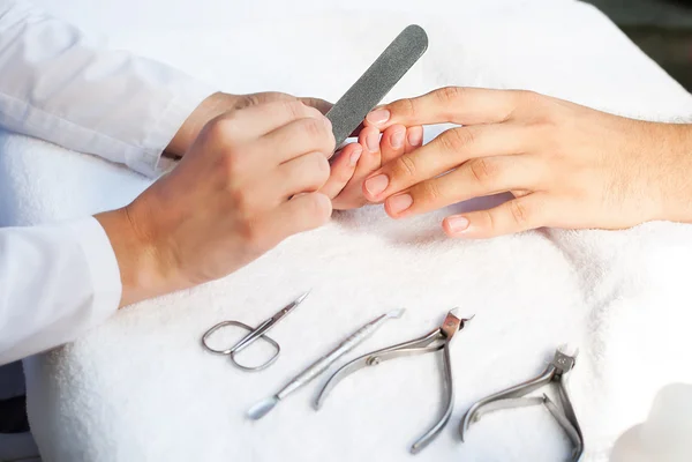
Prompt: When you look at this photo, can you tell me which of the two, the white cuff at (99, 268) or pixel (231, 42), is positioned farther away from the camera that took it? Use a full sentence.
Response: Between the white cuff at (99, 268) and pixel (231, 42), the object deeper in the scene is pixel (231, 42).

Prompt: quick q: the nail file at (377, 81) under 10 inches from the cam? Write 1 for yes and 0 for no.
Response: 0

Prompt: At what distance from the camera does the metal manicure tool at (322, 364) appear? Use a full sentence.
Response: In this image, the depth of the metal manicure tool at (322, 364) is roughly 26 inches.

Prompt: Measure the straight-line distance from the white cuff at (99, 268) to the nail file at (377, 81). Use a full sentence.
Response: Measured point to point, the white cuff at (99, 268) and the nail file at (377, 81) are 9 inches apart.

Prompt: How far does the camera sit from pixel (433, 165)? Use a full sentence.
Response: In camera coordinates, pixel (433, 165) has a depth of 30 inches.

Prompt: What's the length of the vector from pixel (326, 284) to the metal manicure tool at (322, 364)? Use a full sentence.
Response: The Euclidean distance from pixel (326, 284) to the metal manicure tool at (322, 364) measures 3 inches.

